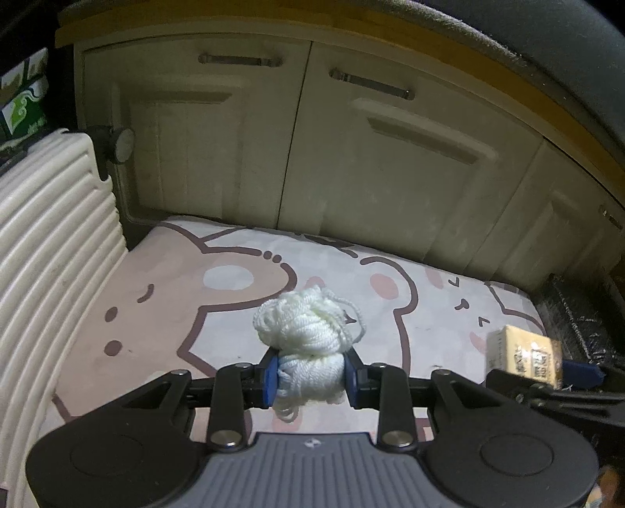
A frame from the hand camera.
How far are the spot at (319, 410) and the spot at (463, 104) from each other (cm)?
39.3
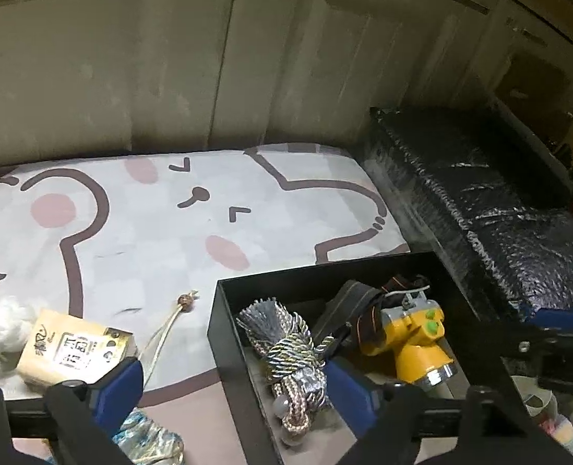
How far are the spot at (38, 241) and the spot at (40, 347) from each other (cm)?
13.3
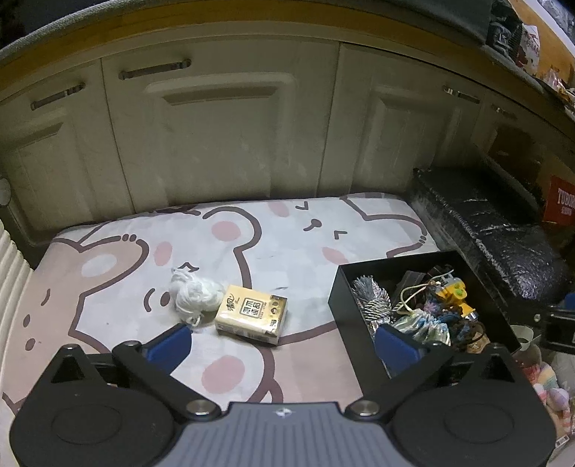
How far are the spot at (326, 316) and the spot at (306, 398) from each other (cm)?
11.4
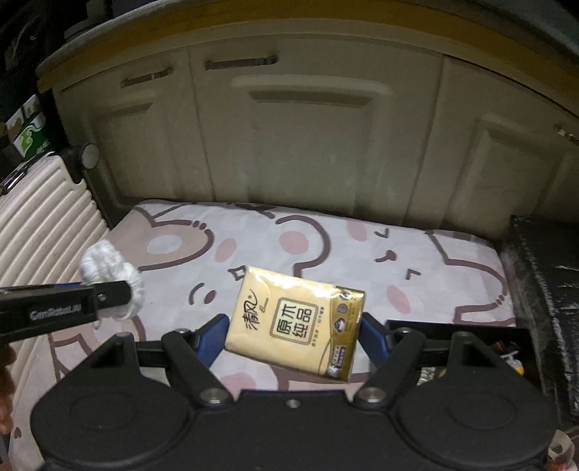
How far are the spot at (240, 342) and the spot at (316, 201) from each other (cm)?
36.7
